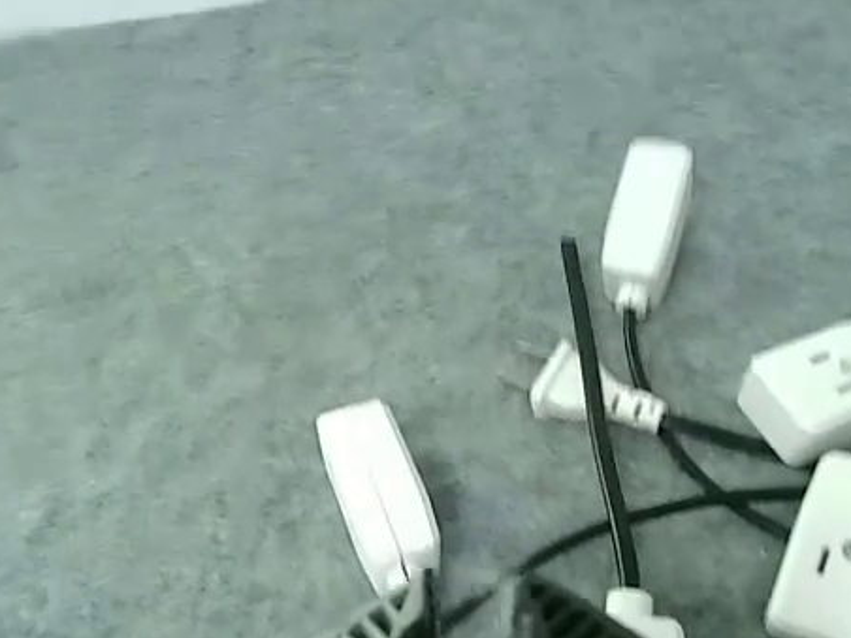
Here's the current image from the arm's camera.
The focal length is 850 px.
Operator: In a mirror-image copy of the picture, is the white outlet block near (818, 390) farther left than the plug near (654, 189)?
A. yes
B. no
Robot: A
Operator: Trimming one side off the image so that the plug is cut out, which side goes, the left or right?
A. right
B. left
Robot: A
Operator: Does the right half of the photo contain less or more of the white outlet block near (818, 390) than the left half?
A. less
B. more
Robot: B
